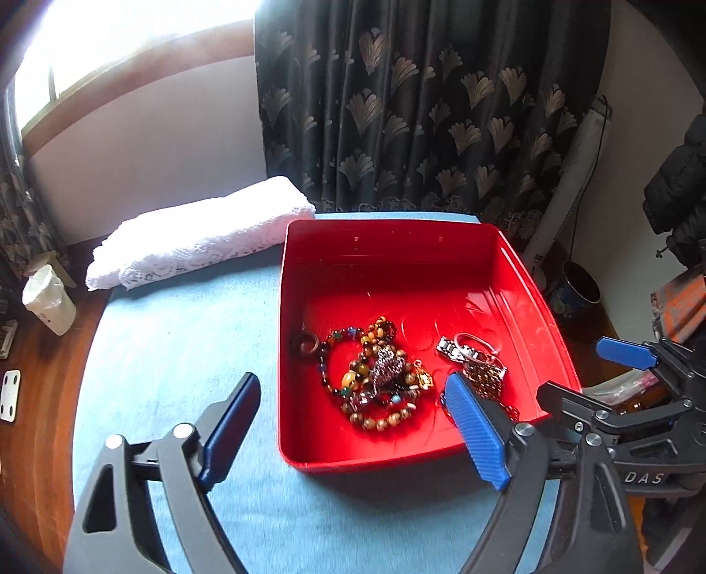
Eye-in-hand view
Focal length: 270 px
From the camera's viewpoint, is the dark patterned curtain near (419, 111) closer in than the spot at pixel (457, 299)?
No.
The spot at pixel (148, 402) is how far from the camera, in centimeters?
19.5 cm.
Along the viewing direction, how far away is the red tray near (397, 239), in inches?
11.8 in.
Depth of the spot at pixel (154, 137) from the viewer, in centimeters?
64.2 cm.
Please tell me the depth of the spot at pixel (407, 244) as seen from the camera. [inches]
12.1 in.
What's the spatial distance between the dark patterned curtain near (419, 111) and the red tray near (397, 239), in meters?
0.635 m.
